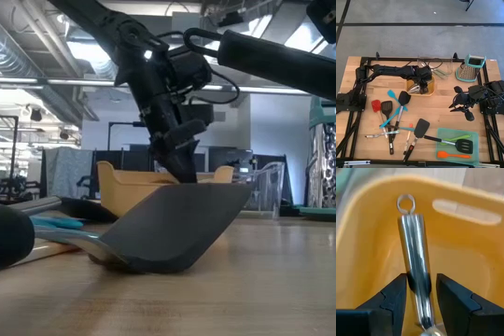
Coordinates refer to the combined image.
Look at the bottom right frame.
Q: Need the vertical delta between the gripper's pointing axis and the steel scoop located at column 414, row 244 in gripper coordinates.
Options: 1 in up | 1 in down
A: 1 in up
